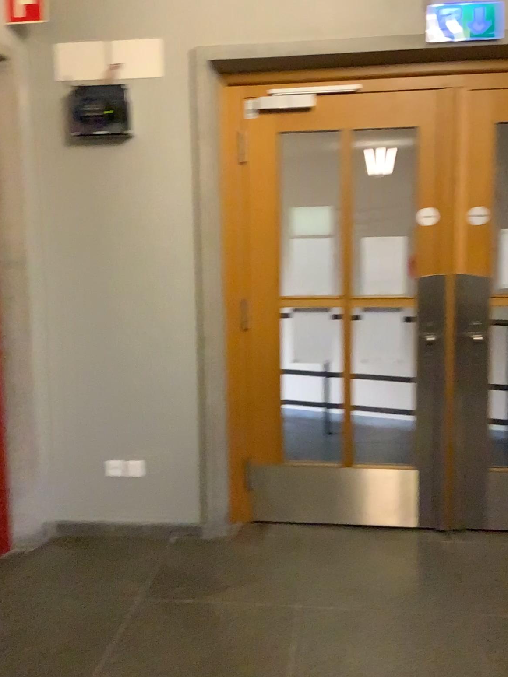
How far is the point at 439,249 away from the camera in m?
3.48

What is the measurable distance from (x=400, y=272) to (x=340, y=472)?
109 cm

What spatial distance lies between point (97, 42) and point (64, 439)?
6.70 feet

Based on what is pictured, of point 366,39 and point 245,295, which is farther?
point 245,295

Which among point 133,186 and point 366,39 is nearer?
point 366,39

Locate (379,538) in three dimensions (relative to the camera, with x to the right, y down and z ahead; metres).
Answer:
(0.64, 1.01, 3.61)

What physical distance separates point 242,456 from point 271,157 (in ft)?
5.19

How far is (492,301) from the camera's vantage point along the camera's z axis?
138 inches

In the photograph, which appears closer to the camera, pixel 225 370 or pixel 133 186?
pixel 133 186

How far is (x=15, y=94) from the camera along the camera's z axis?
345 cm

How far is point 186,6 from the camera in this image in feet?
10.9

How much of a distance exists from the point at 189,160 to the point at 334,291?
3.27ft

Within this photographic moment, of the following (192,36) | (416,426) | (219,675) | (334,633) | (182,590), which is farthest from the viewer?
(416,426)

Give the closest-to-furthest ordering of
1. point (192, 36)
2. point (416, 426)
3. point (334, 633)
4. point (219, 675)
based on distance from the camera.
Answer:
point (219, 675)
point (334, 633)
point (192, 36)
point (416, 426)

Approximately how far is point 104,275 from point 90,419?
765 mm

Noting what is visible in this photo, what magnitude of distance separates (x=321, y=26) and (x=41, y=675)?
2.97 meters

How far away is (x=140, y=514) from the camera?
148 inches

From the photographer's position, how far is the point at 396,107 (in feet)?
11.2

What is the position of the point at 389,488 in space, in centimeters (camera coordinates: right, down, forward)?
(71, 79, 371)

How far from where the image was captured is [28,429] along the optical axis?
3568 millimetres

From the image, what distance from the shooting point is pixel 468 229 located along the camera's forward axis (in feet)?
11.3

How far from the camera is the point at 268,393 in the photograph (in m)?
3.71

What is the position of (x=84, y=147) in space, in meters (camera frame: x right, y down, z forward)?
(-0.85, -0.96, 3.49)
